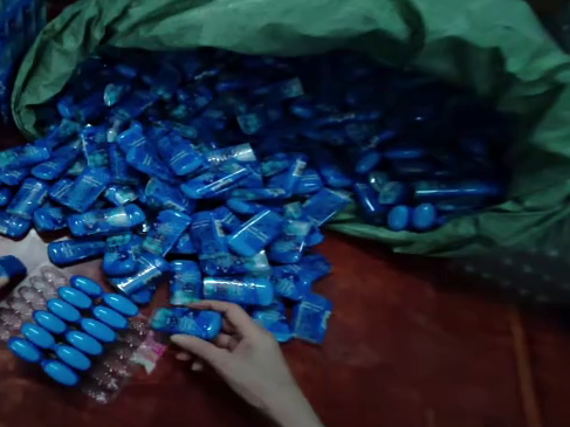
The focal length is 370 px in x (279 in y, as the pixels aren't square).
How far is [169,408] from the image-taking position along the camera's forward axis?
0.367m

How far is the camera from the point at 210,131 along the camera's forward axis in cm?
50.5

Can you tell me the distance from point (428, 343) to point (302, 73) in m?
0.475

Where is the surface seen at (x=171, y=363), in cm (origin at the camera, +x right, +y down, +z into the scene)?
(-10.4, 21.4, 39.6)

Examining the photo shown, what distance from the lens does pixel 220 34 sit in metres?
0.376

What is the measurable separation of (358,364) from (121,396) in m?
0.264

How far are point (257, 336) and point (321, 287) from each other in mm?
179

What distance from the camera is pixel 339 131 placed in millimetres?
587

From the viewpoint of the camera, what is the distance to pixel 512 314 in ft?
2.122

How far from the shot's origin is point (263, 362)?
13.53 inches

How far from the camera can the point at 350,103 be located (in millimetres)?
588

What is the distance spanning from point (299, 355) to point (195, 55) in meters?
0.518

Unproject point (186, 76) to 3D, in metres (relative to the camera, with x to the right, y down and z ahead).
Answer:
(-0.119, -0.256, 0.535)

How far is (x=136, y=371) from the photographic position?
370 mm

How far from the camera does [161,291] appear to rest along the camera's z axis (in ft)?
1.402

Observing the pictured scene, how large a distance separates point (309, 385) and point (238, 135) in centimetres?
39.3

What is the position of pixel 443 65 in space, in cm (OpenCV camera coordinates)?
(11.5, -16.6, 43.4)
